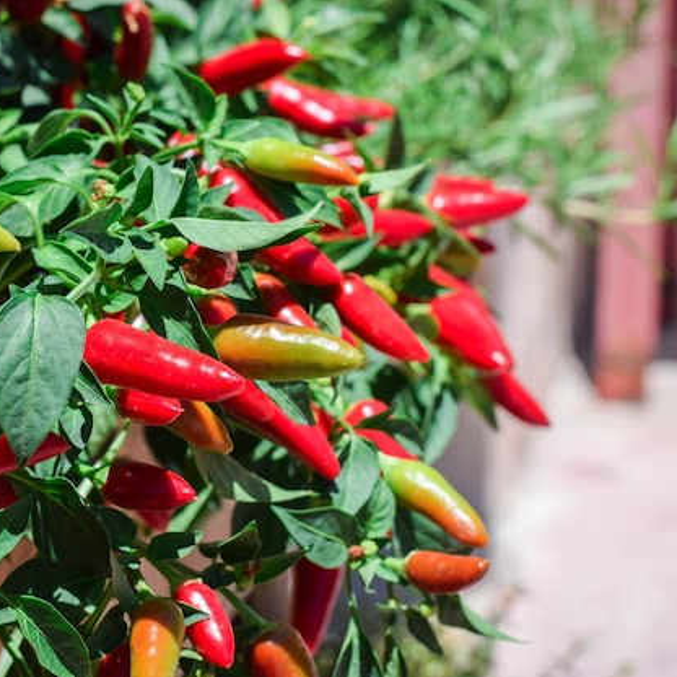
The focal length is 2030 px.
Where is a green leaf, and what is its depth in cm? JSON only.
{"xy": [33, 365], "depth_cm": 44.1}
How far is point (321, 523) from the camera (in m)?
0.540
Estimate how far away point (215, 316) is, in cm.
52.3
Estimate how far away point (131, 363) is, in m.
0.473
